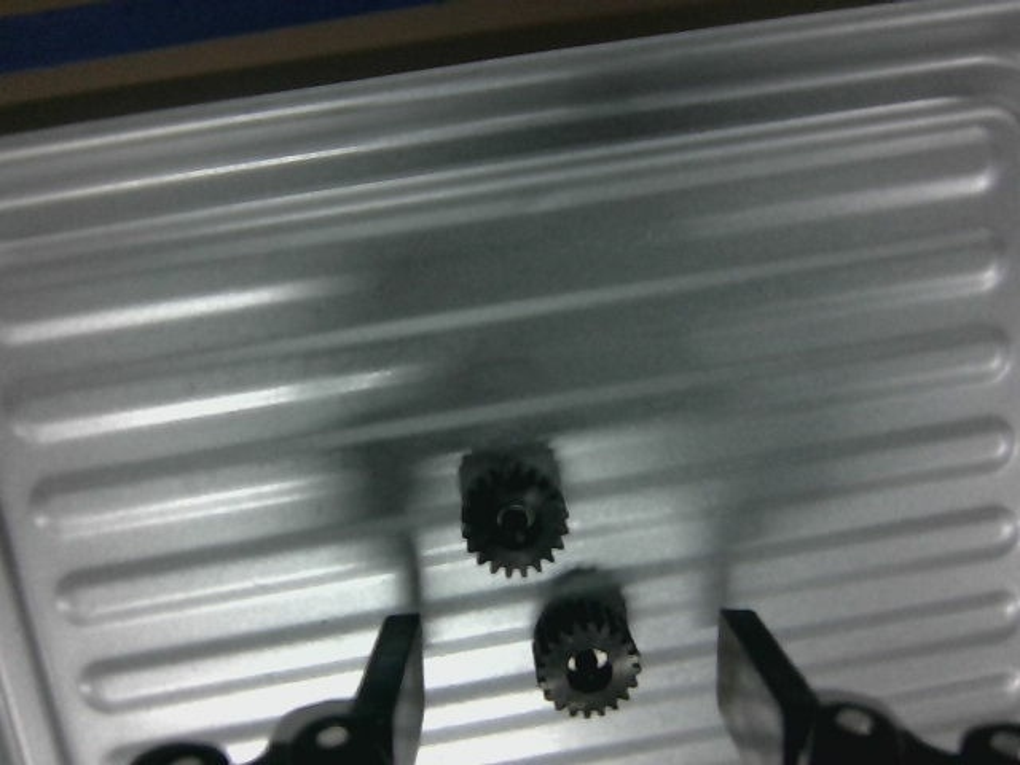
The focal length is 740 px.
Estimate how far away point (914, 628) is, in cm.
16.7
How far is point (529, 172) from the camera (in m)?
0.15
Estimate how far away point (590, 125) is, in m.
0.15
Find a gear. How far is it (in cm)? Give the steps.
Pixel: (512, 510)
Endpoints: (514, 462), (514, 569)
Size in pixels = 569 - 462 = 107 px
Real size ≈ 2.2 cm
Depth = focal length · real size / size in pixels = 740 · 2.2 / 107 = 15.2 cm
